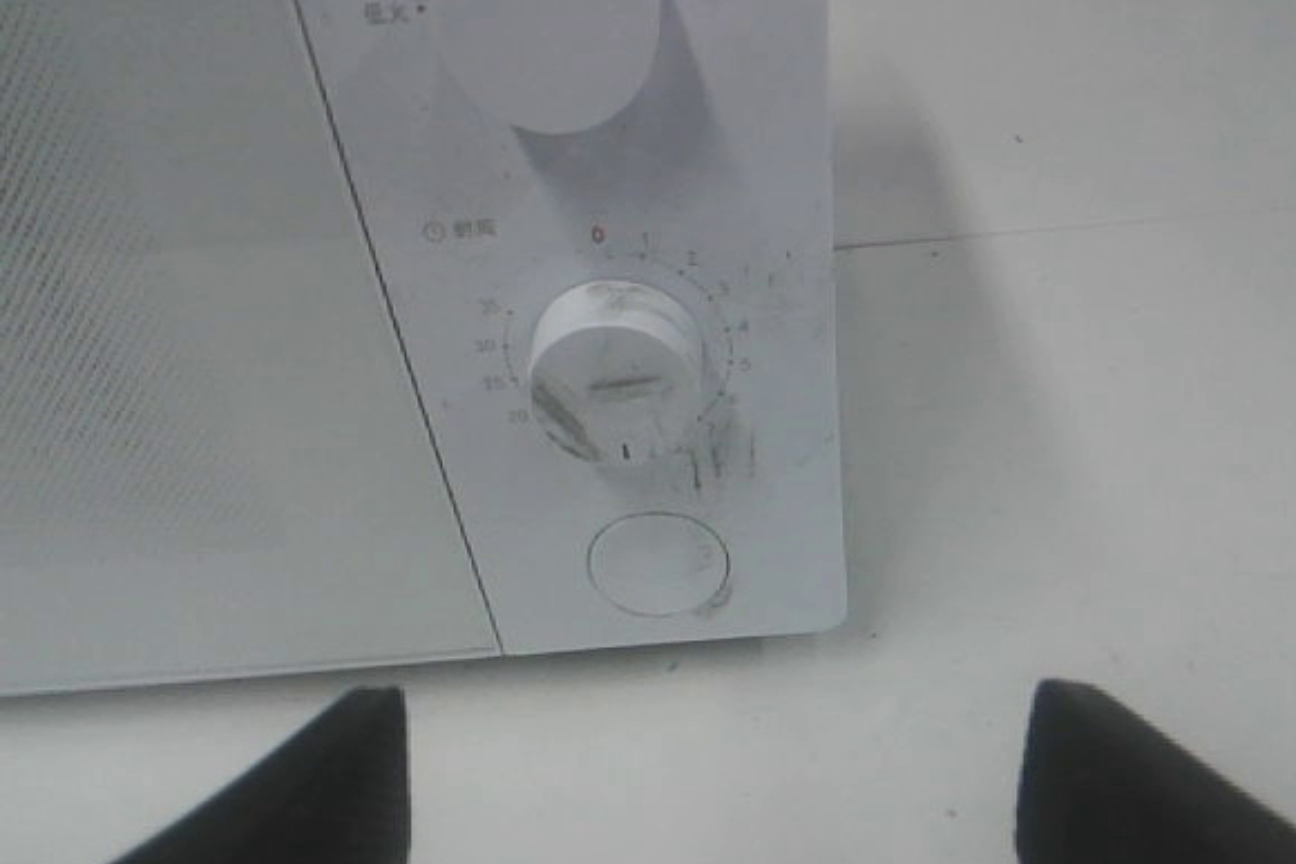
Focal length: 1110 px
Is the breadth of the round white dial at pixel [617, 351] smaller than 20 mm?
No.
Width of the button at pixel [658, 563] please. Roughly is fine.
Approximately 35 mm.
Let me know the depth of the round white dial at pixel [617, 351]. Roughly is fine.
Its depth is about 223 mm.
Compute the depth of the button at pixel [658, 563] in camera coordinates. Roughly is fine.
Depth: 280 mm.
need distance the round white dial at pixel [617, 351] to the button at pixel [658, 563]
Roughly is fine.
Best guess: 74 mm.
